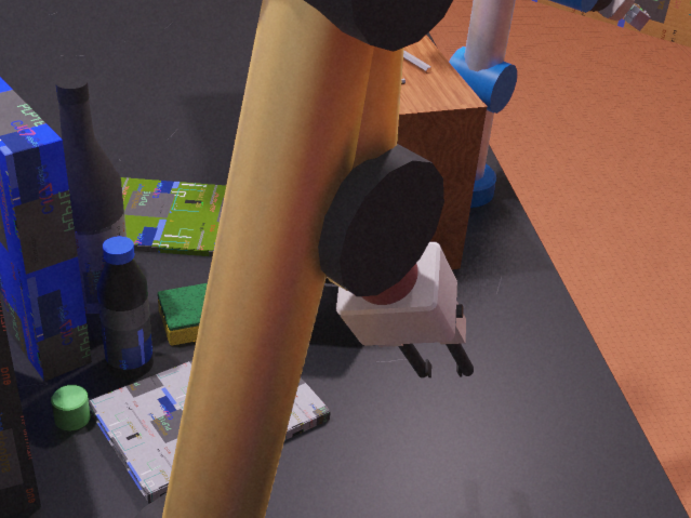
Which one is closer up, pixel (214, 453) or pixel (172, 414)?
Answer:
Pixel (214, 453).
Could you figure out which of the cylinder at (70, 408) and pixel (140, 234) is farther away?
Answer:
Pixel (140, 234).
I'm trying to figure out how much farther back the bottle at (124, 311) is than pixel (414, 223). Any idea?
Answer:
37.4 cm.
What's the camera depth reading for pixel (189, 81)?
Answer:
160.3 cm.
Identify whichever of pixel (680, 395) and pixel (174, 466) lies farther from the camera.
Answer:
Pixel (680, 395).
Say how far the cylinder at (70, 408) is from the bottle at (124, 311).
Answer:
10.8 cm.
